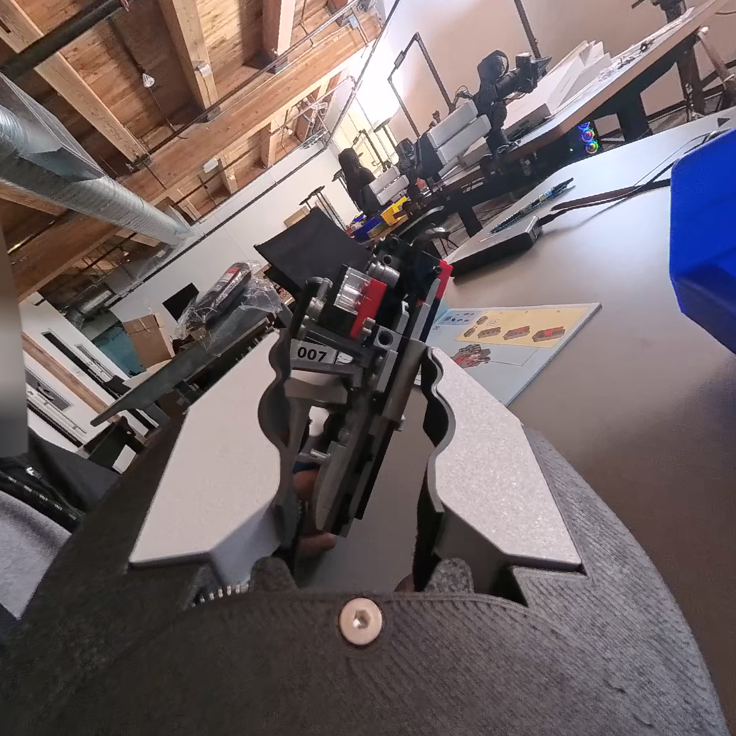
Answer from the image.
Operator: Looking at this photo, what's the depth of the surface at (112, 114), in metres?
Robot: 3.790
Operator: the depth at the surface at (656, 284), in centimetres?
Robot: 27.2
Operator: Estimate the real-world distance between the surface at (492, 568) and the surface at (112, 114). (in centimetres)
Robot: 534.1
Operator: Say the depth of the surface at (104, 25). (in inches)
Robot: 125.4
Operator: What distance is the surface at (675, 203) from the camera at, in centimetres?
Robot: 17.6
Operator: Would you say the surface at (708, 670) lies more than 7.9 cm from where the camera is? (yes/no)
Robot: Yes
